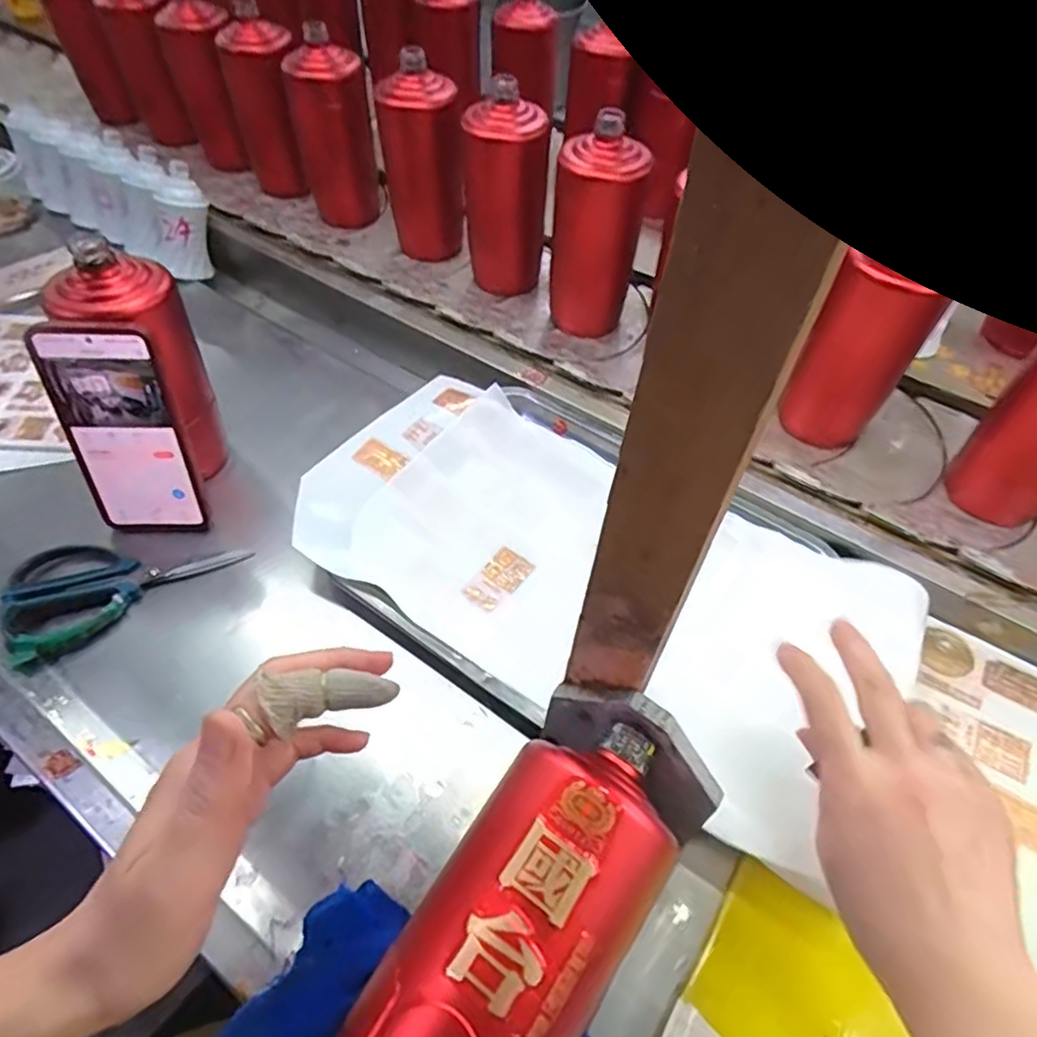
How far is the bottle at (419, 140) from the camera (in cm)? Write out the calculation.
Edges: (414, 44), (423, 261)
True size across the line of sight ≈ 23.7 cm
Apparent size = sqrt((423 - 414)^2 + (261 - 44)^2) = 217 px
Focal length ≈ 650 px
Distance = focal length * true size / apparent size = 650 * 23.7 / 217 = 71.0 cm
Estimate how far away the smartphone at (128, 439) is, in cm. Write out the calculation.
Edges: (79, 323), (159, 530)
True size across the line of sight ≈ 16.1 cm
Apparent size = sqrt((159 - 79)^2 + (530 - 323)^2) = 222 px
Distance = focal length * true size / apparent size = 650 * 16.1 / 222 = 47.1 cm
